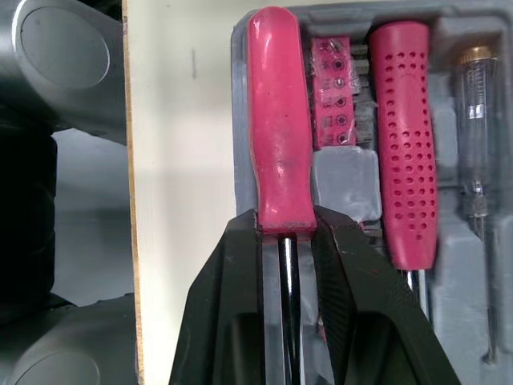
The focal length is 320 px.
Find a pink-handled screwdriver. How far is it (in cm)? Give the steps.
Pixel: (280, 120)
Opposite edges: (259, 197), (309, 193)
Size in the image = √((309 − 259)² + (197 − 193)²) = 50 px
Real size ≈ 1.5 cm
Distance = focal length × real size / size in the image = 320 × 1.5 / 50 = 9.6 cm
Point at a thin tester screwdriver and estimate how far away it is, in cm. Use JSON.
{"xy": [477, 160], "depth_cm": 12.4}
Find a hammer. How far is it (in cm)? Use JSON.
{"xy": [405, 136], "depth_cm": 12.0}
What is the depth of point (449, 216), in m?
0.127
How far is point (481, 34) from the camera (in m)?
0.120
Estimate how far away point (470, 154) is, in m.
0.125
